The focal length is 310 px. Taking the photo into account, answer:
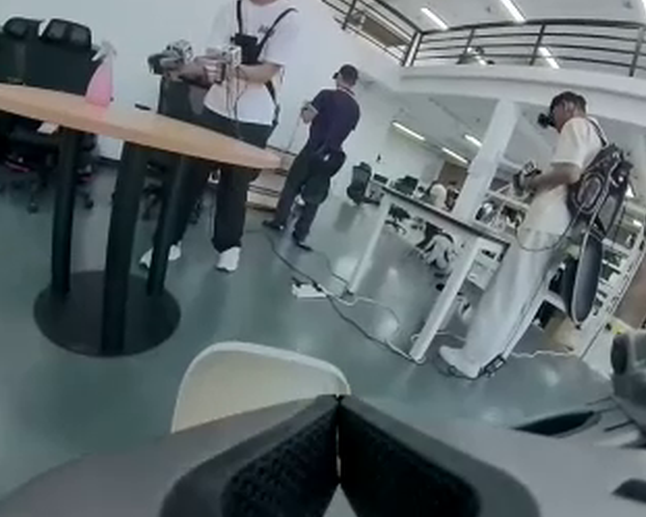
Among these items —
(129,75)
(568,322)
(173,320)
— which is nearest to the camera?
(173,320)

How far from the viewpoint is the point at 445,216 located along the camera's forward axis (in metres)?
1.461

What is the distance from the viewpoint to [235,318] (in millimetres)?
1370

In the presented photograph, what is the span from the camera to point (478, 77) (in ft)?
11.327

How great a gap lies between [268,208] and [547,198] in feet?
8.253

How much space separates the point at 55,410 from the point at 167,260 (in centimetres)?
72.4

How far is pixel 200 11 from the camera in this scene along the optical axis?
2.238 m

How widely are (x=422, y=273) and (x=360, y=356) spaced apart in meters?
2.084

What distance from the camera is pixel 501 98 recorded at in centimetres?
325.1

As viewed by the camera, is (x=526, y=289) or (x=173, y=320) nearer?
(x=173, y=320)

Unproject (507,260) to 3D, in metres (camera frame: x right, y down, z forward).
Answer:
(0.925, 0.014, 1.434)

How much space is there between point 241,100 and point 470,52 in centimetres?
439.4

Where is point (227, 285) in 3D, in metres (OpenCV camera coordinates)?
(-0.500, 0.142, 1.606)

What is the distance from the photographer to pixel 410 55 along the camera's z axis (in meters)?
4.610

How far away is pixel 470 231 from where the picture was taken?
1.344 m

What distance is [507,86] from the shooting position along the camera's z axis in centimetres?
315.8

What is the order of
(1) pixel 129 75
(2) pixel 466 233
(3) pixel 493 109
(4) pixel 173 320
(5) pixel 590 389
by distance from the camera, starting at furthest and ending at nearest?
(3) pixel 493 109 > (1) pixel 129 75 > (5) pixel 590 389 > (2) pixel 466 233 > (4) pixel 173 320

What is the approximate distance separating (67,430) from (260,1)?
5.825ft

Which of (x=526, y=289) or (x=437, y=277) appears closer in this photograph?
(x=526, y=289)

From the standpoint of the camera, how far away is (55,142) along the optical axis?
1.430 m

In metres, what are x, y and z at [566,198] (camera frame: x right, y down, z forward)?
(1.175, -0.288, 1.273)

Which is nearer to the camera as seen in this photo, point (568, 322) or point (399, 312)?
point (399, 312)

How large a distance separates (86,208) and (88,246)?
0.537m
